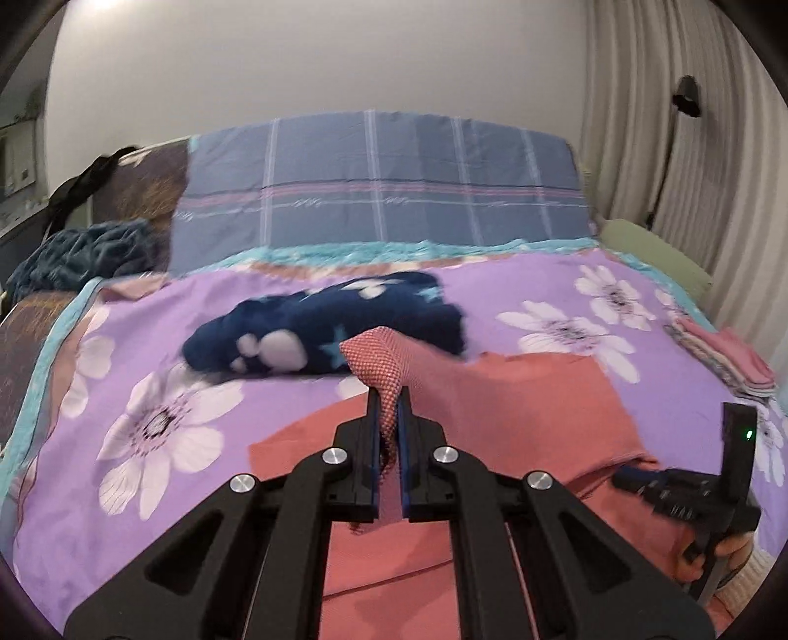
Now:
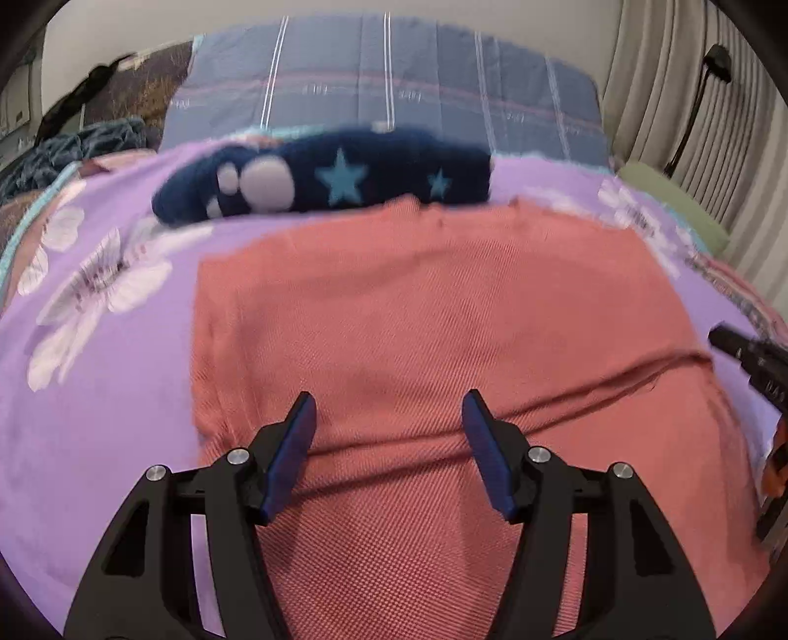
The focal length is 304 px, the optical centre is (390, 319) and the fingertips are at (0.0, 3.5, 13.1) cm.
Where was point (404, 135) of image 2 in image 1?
[390, 301]
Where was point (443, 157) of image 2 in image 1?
[421, 324]
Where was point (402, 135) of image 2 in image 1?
[388, 300]
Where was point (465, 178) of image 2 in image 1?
[441, 337]
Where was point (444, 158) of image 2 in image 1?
[423, 324]
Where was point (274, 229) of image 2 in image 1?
[297, 415]
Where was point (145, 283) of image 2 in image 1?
[203, 449]
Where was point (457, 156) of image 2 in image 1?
[432, 321]
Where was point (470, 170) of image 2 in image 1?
[444, 331]
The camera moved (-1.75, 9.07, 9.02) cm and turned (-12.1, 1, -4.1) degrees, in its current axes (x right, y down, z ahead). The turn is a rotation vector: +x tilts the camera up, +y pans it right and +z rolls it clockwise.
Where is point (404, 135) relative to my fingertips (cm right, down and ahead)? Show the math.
In image 1: (390, 301)
Lens distortion: too large to triangulate
Estimated depth ≈ 26.5 cm
Right of the camera ≈ 1.4 cm
Down from the camera ≈ -18.5 cm
From the fingertips = (right, down, depth) - fingertips = (1.4, -18.5, 26.5) - (0.0, 3.5, 13.1) = (1.4, -22.0, 13.4) cm
Between the fingers? no
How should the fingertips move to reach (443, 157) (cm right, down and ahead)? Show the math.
In image 1: (421, 324)
Lens distortion: too large to triangulate
Estimated depth ≈ 26.1 cm
Right of the camera ≈ 5.1 cm
Down from the camera ≈ -15.7 cm
From the fingertips = (right, down, depth) - fingertips = (5.1, -15.7, 26.1) - (0.0, 3.5, 13.1) = (5.1, -19.2, 13.0) cm
Between the fingers? no
